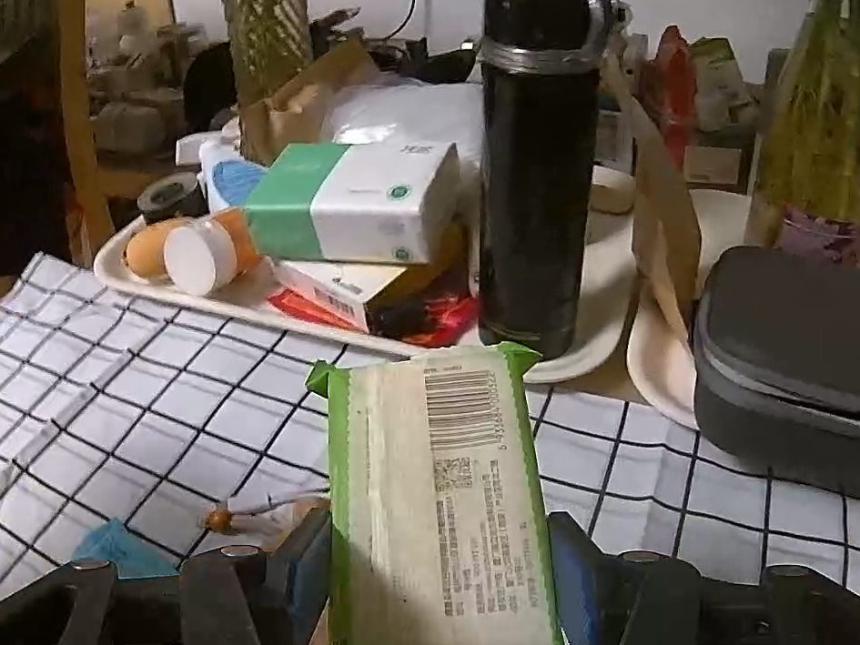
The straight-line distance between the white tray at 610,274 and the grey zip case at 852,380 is 22.4cm.
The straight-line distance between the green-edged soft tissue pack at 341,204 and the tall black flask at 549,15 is 18.9cm.
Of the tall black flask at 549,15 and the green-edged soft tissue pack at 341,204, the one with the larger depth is the green-edged soft tissue pack.
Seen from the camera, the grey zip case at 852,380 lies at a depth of 29.5cm.
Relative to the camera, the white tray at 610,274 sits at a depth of 49.1cm.
